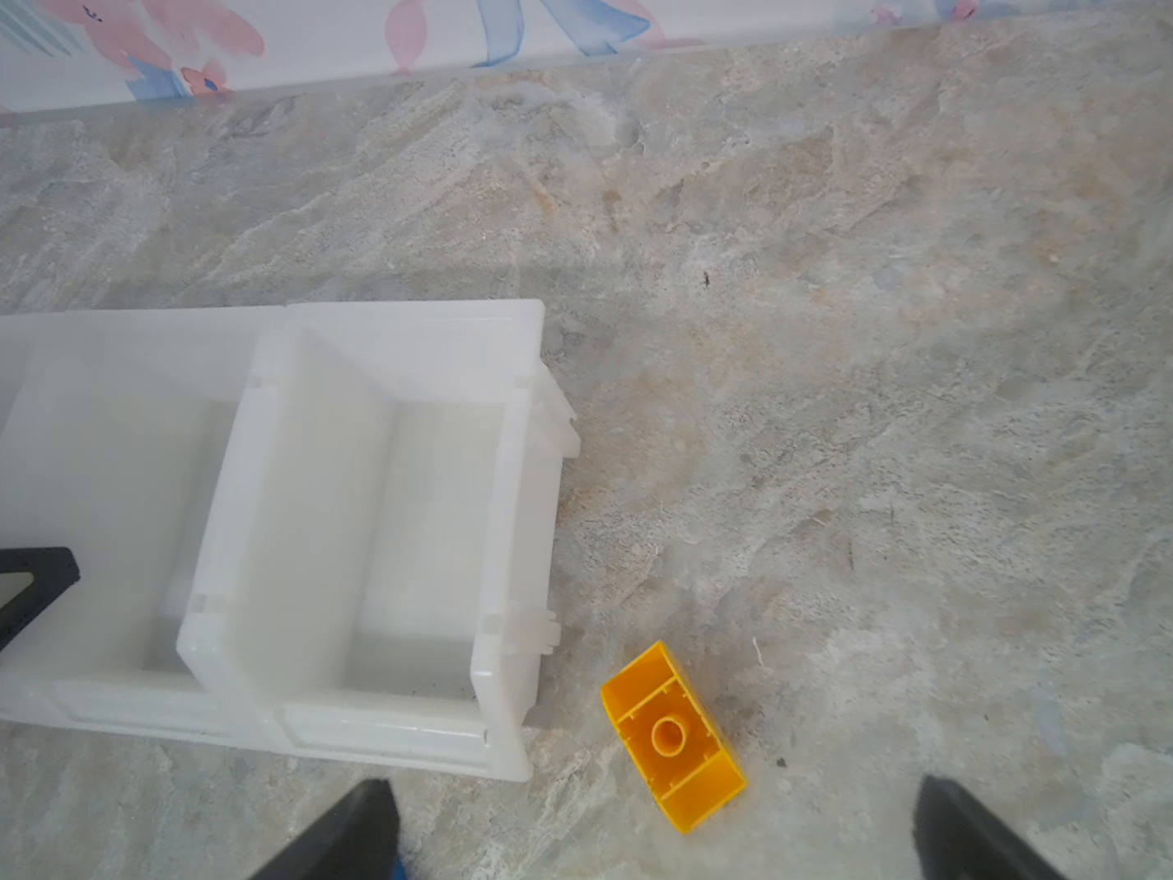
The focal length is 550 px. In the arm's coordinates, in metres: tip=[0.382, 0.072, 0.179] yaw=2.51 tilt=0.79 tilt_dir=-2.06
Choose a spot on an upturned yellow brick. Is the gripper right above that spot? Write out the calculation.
Upturned yellow brick: pixel (670, 735)
Where the gripper would land: (700, 743)
Offset right in the image ≈ -0.012 m
Offset up in the image ≈ 0.003 m
Image right, in the arm's axes = (cos(yaw), sin(yaw)) = (cos(2.51), sin(2.51)) = (-0.807, 0.590)
Image up, in the arm's axes = (-sin(yaw), cos(yaw)) = (-0.590, -0.807)
Move = offset right * image right + offset up * image up = -0.012 * (-0.807, 0.590) + 0.003 * (-0.590, -0.807) = (0.008, -0.010) m
Goal = tip + move = (0.382, 0.072) + (0.008, -0.010) = (0.390, 0.062) m
Distance to move = sqrt(0.008^2 + (-0.010)^2) = 0.013 m
Lined up (within 0.02 m)? 0.013 < 0.02, so yes
